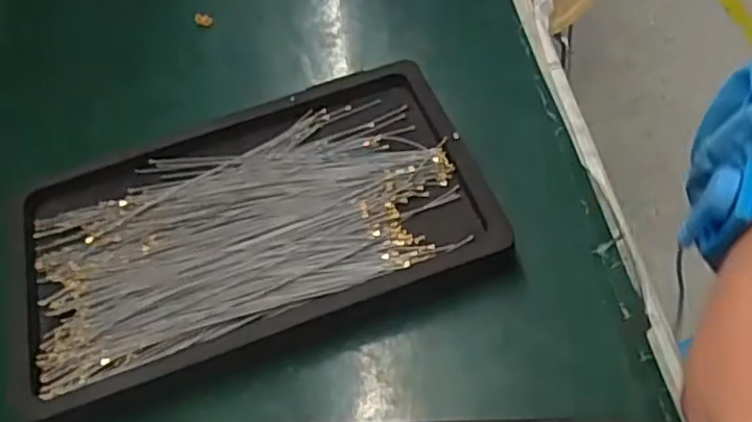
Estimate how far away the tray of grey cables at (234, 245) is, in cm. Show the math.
Edge pixels: (13, 319), (470, 151)
Actual size ≈ 26.2 cm
Size in the image = √((470 − 13)² + (319 − 151)²) = 487 px
Focal length ≈ 690 px
Depth = focal length × actual size / size in the image = 690 × 26.2 / 487 = 37.1 cm
